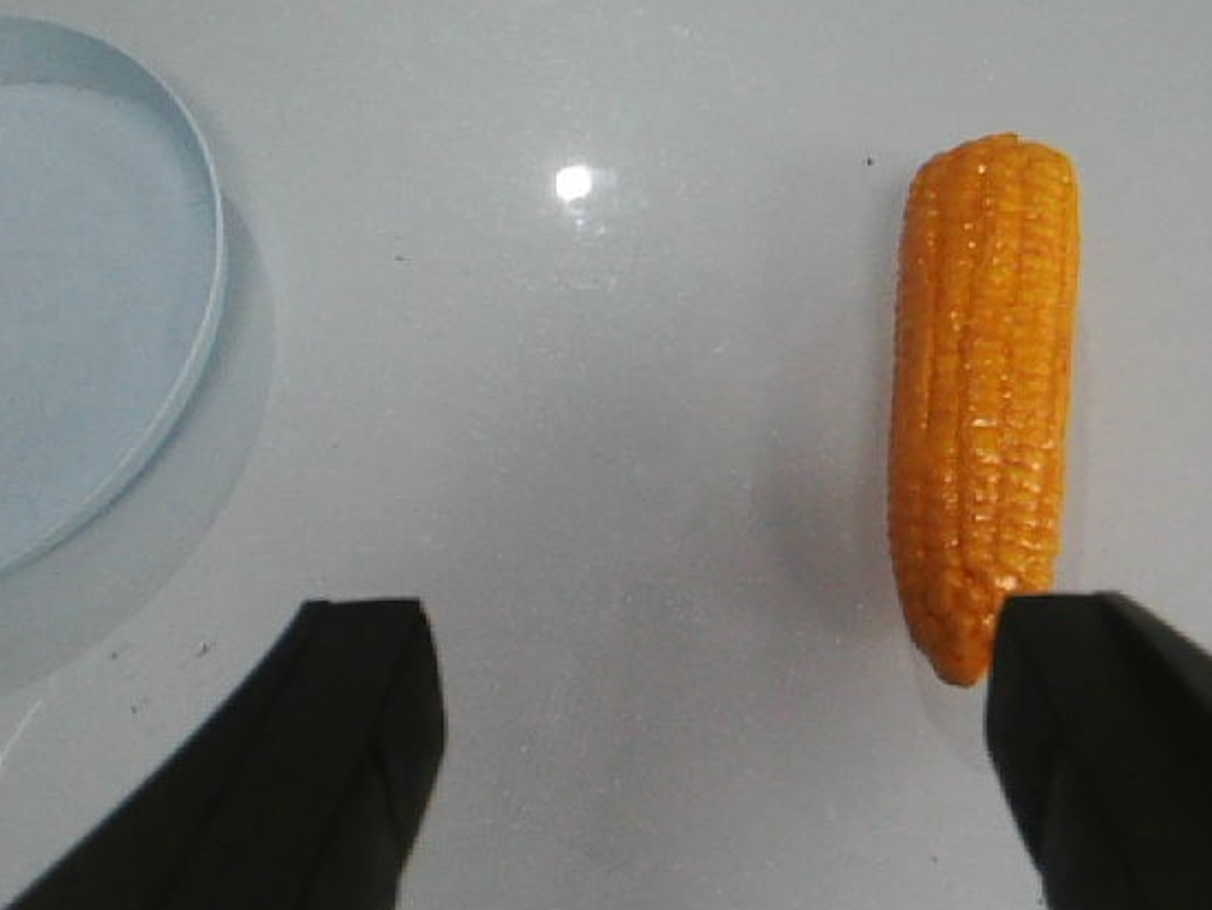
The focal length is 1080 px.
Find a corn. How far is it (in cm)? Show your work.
Pixel: (987, 290)
Opposite edges: (960, 683), (997, 135)
Span in pixels = sqrt((997 - 960)^2 + (683 - 135)^2) = 549 px
Actual span: about 13.4 cm
Distance = focal length * actual span / span in pixels = 1080 * 13.4 / 549 = 26.4 cm
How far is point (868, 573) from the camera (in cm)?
27.9
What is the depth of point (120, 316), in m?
0.32
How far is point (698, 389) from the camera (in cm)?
29.9
